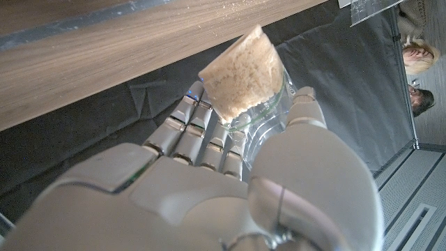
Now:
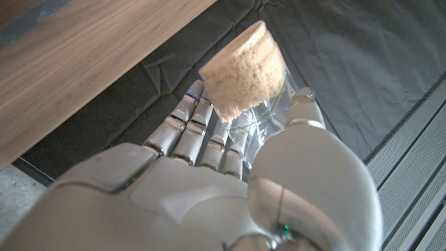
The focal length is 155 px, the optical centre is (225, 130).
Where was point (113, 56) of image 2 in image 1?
[95, 77]
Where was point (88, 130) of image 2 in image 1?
[42, 139]
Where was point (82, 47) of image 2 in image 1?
[56, 69]
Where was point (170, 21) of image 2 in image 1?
[167, 55]
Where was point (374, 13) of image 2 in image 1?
[350, 91]
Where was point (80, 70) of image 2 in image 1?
[48, 86]
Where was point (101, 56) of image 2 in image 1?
[79, 76]
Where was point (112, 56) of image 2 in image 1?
[93, 76]
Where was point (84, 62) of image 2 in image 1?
[56, 81]
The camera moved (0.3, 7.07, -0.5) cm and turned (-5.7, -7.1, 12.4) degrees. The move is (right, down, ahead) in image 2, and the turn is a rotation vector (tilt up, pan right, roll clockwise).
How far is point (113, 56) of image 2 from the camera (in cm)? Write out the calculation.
Same point in image 1: (95, 77)
Lens distortion: small, but non-square pixels can throw off triangulation
Depth by eye ≈ 32.4 cm
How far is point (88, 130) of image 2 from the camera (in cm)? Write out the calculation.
Same point in image 1: (42, 139)
Lens distortion: small
With the camera's turn undone = (42, 139) rotated by (5.7, 7.1, -12.4) degrees = (88, 156)
Disparity in y = 156 - 130 = 26 px
Pixels from centre = 156 - 130 = 26 px
Depth = (focal length · move down - pixels from centre · move ahead) / disparity = (155 · 7.07 - 26 · (-0.5)) / 26 = (1095.85 - (-13)) / 26 = 1108.85 / 26 = 42.6 cm
